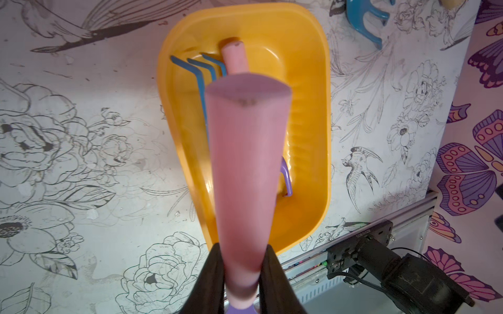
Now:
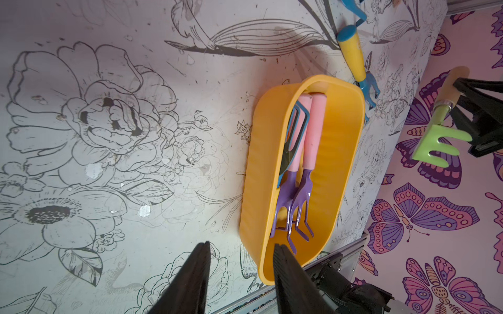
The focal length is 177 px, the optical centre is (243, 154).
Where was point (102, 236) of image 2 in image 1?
[62, 240]
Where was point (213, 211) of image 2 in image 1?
[171, 202]
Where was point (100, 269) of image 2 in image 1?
[73, 266]
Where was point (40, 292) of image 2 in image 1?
[31, 287]
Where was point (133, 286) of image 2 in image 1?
[113, 277]
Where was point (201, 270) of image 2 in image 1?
on the gripper
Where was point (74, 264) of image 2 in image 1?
[48, 264]
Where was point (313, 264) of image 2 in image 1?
[345, 237]
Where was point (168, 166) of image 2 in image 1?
[97, 170]
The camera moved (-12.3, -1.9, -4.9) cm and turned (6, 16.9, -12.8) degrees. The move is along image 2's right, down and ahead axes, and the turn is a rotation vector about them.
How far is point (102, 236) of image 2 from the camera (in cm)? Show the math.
Match in image 1: (62, 240)
Lens distortion: small
Without the rotation = (62, 240) rotated by (-6, -16.9, 12.8) degrees = (-153, 243)
Disparity in x = -153 - 102 = -255 px
Pixels from centre = -153 - 243 = -396 px
Depth = (focal length * move right - pixels from centre * move ahead) / disparity = (177 * (-12.3) - (-396) * (-4.9)) / (-255) = (-2177.1 - 1940.4) / (-255) = -4117.5 / (-255) = 16.1 cm
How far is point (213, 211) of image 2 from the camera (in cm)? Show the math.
Match in image 1: (171, 202)
Lens distortion: small
Without the rotation = (171, 202) rotated by (-6, -16.9, 12.8) degrees = (81, 206)
Disparity in x = 81 - 213 = -132 px
Pixels from centre = 81 - 243 = -162 px
Depth = (focal length * move right - pixels from centre * move ahead) / disparity = (177 * (-12.3) - (-162) * (-4.9)) / (-132) = (-2177.1 - 793.8) / (-132) = -2970.9 / (-132) = 22.5 cm
